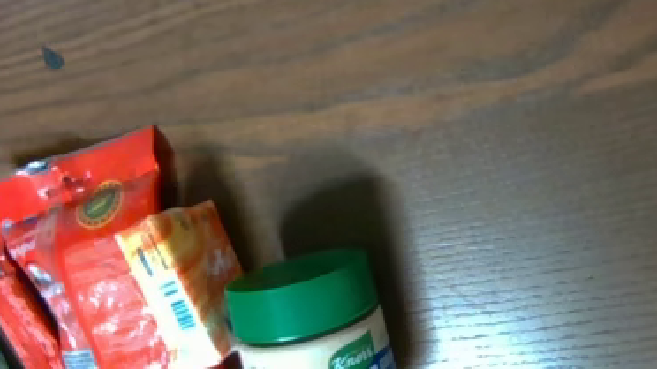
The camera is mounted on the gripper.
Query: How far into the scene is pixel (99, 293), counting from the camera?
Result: It's about 30.1 cm away.
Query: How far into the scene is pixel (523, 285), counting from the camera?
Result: It's about 25.6 cm away.
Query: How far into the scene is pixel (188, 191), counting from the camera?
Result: It's about 31.9 cm away.
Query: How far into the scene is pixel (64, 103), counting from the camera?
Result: It's about 34.1 cm away.
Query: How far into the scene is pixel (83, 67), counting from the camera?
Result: It's about 33.1 cm away.
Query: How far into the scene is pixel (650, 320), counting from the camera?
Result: It's about 23.6 cm away.
